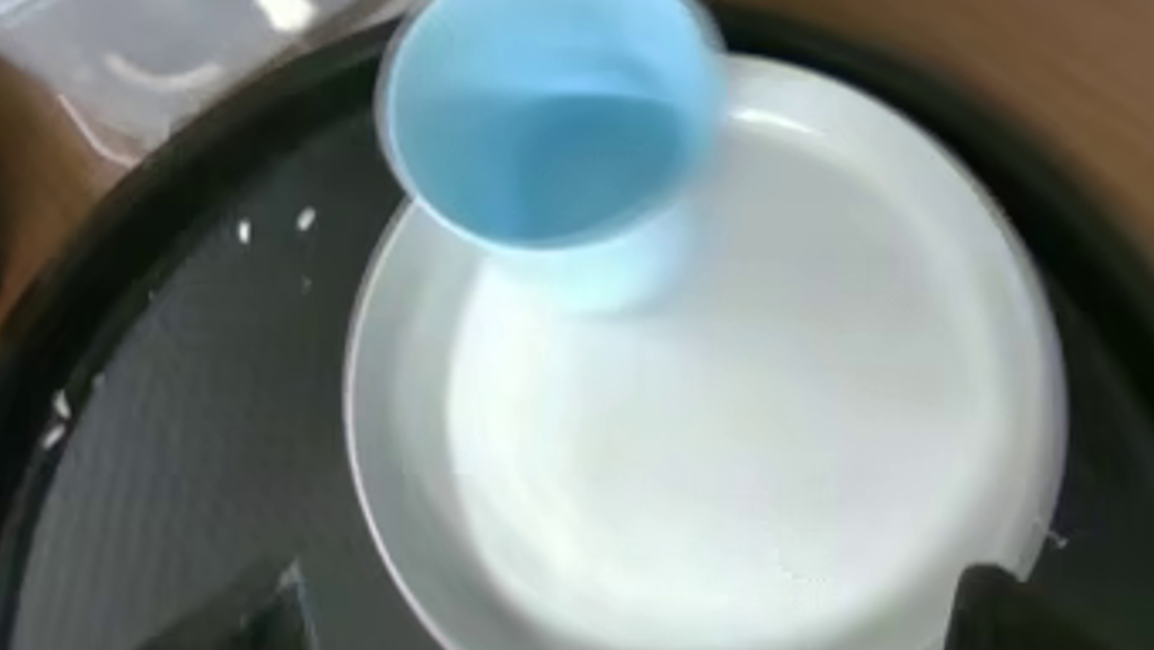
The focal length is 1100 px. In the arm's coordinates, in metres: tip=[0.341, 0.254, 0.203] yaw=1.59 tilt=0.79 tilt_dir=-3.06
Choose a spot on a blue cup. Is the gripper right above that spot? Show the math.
Blue cup: at (556, 69)
Spot straight below the gripper: (667, 625)
Error right in the picture ≈ -0.025 m
Error up in the picture ≈ 0.138 m
Picture right, in the arm's axes = (cos(yaw), sin(yaw)) = (cos(1.59), sin(1.59)) = (-0.019, 1.000)
Picture up, in the arm's axes = (-sin(yaw), cos(yaw)) = (-1.000, -0.019)
Move = error right × picture right + error up × picture up = -0.025 × (-0.019, 1.000) + 0.138 × (-1.000, -0.019) = (-0.138, -0.028) m
Target = tip + move = (0.341, 0.254) + (-0.138, -0.028) = (0.203, 0.226) m
Length of the move = √((-0.138)² + (-0.028)²) = 0.141 m
Lined up (within 0.02 m)? 0.141 ≥ 0.02, so no
